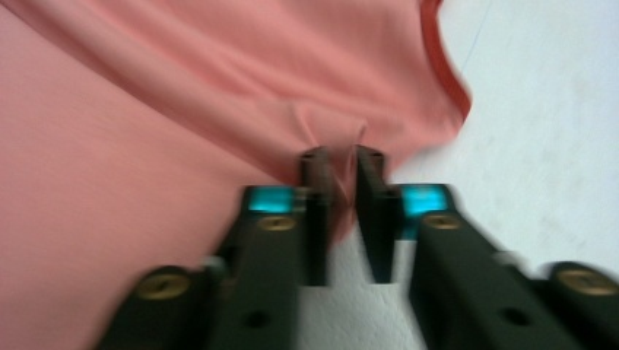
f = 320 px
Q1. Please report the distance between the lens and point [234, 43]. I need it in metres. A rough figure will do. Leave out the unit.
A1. 0.15

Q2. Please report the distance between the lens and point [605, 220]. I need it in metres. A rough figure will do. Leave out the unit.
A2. 0.13

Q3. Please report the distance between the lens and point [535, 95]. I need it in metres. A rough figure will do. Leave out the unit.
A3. 0.17

